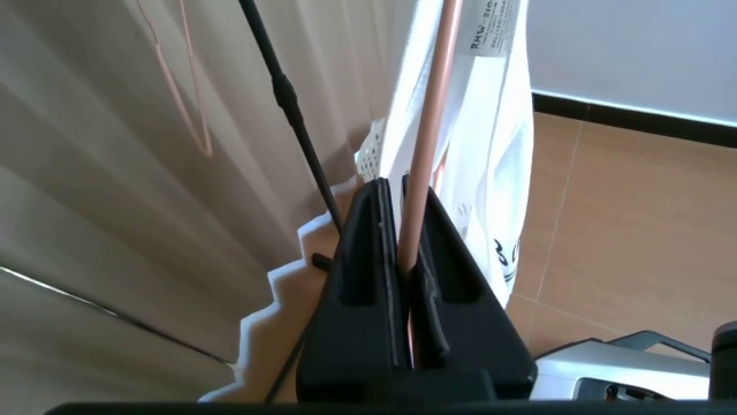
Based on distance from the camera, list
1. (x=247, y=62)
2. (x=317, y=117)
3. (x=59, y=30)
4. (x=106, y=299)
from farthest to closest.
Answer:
(x=317, y=117) → (x=247, y=62) → (x=106, y=299) → (x=59, y=30)

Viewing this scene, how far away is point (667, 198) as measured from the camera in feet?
4.33

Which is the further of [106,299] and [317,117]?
[317,117]

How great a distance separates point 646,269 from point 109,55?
151.6 centimetres

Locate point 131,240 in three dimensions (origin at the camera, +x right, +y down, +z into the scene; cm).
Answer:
(-47.0, 6.7, 75.8)

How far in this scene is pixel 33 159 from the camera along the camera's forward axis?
1.864 ft

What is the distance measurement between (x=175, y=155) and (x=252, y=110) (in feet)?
0.84

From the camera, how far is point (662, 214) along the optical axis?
1288 millimetres

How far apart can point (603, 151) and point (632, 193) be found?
0.21 metres

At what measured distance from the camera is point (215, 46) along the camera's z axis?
82.4 cm

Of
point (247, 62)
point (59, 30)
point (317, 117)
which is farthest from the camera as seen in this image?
point (317, 117)

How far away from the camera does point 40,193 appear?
0.59 m

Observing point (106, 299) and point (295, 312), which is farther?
point (295, 312)

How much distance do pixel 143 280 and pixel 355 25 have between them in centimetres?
100.5

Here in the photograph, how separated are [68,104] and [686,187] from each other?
177.6 cm

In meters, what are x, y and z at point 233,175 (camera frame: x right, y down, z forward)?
(-0.333, -0.080, 0.956)

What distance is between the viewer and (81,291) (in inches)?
25.84

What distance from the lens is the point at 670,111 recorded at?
137.0 centimetres

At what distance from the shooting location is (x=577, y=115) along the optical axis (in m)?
1.55

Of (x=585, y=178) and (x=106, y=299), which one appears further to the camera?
(x=585, y=178)

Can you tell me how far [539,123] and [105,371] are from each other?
1667 mm

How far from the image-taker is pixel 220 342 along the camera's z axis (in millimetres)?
1081

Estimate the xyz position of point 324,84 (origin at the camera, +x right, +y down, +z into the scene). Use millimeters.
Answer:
(-128, -387, 1194)
